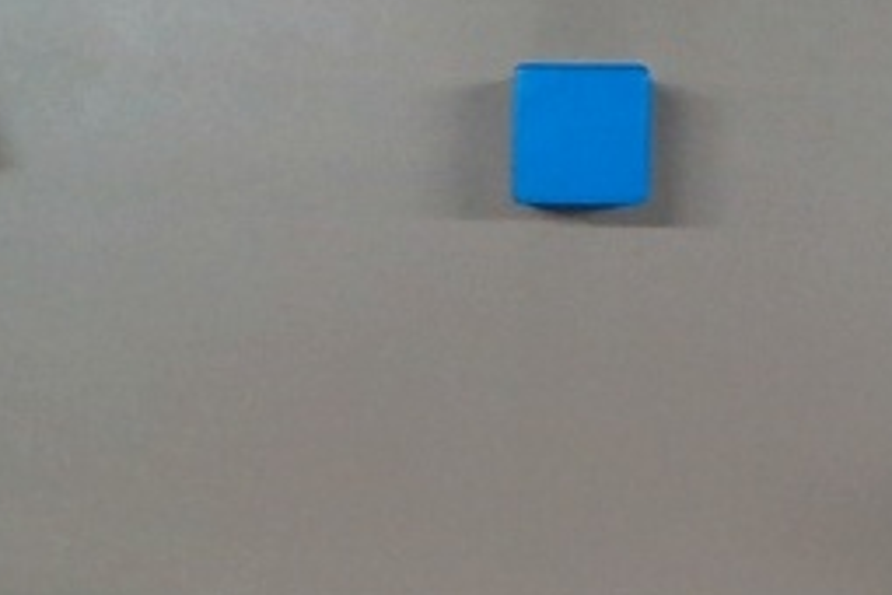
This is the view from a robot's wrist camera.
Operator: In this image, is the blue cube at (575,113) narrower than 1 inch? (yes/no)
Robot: No
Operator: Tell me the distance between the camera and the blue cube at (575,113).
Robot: 18.9 inches
